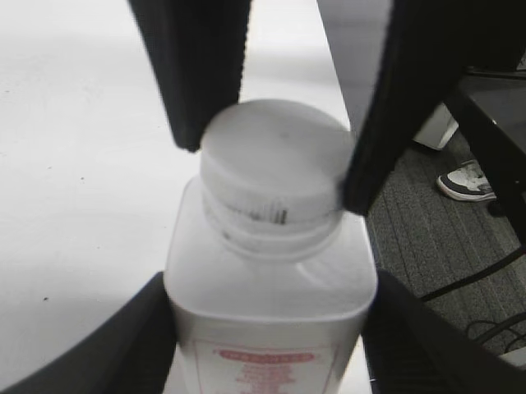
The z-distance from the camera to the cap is 0.095 m.
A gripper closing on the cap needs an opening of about 0.034 m.
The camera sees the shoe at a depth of 1.215 m.
